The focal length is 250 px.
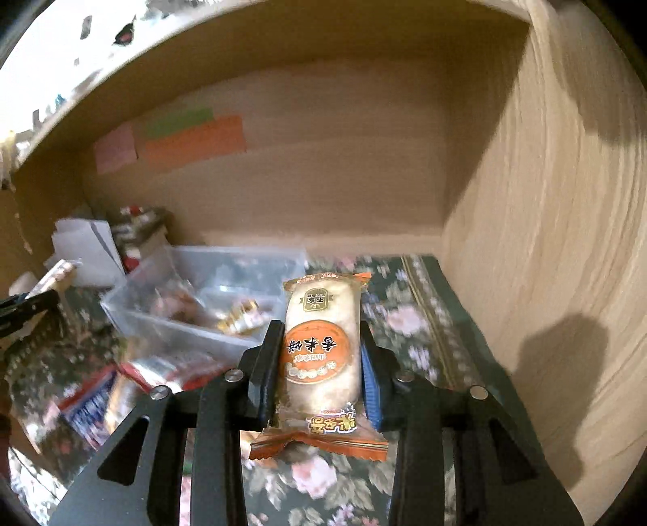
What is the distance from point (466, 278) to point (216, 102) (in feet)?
1.479

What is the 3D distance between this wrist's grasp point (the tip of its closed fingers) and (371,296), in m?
0.231

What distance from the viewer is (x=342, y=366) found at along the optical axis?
0.088 m

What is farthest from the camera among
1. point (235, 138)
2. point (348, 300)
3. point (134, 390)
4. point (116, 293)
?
point (235, 138)

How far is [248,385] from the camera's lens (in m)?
0.076

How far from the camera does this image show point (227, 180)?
0.379 metres

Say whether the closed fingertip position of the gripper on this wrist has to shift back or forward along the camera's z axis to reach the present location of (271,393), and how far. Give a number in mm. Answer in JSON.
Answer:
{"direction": "back", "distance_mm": 54}

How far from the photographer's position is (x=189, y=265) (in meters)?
0.378

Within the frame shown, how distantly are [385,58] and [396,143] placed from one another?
0.436ft

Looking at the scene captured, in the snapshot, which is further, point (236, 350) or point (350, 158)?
point (350, 158)

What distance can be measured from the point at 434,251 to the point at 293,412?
395 mm

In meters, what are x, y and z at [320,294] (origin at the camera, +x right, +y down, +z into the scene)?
(0.002, 0.012, 0.116)

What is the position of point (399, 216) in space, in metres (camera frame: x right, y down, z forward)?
(0.133, -0.084, 0.382)

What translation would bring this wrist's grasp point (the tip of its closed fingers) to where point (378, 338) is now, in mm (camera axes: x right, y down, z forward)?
(69, 42, 142)

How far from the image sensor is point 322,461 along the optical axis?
0.154m

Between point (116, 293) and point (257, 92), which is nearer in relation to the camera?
point (116, 293)

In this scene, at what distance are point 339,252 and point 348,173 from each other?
0.136m

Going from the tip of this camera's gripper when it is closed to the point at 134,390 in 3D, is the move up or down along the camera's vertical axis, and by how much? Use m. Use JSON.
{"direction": "down", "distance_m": 0.063}

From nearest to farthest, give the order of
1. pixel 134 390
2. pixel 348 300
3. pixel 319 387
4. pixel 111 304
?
pixel 319 387
pixel 348 300
pixel 134 390
pixel 111 304

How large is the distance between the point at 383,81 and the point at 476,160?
6.66 inches

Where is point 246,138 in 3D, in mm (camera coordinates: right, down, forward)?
(-109, -201, 339)

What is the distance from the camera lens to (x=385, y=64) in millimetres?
254

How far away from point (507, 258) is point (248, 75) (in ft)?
1.339

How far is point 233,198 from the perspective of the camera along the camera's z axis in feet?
1.299

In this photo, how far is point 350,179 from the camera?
361 millimetres

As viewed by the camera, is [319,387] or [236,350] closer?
[319,387]

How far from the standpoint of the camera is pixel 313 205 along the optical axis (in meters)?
0.391
